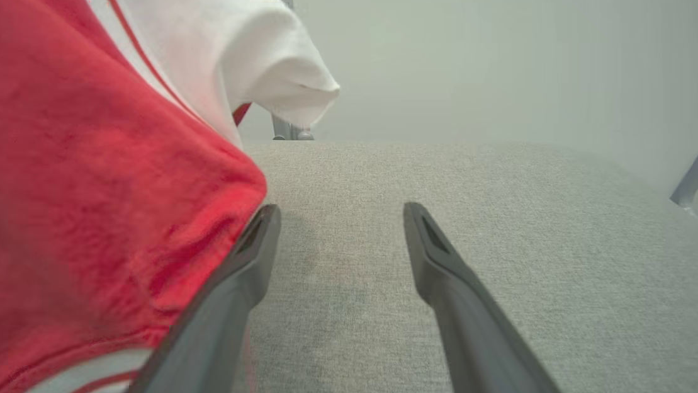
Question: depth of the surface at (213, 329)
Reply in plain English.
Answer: The depth is 6.3 centimetres.

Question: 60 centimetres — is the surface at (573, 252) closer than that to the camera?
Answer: yes

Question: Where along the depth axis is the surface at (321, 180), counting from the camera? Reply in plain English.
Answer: Roughly 32.5 centimetres from the viewpoint.

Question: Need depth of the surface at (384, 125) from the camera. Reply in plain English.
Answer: Depth: 73.1 centimetres.

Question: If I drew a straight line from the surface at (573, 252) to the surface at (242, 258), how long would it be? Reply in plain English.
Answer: About 26.6 centimetres, straight-line.

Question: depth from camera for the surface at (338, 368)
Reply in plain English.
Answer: That's 17.2 centimetres.

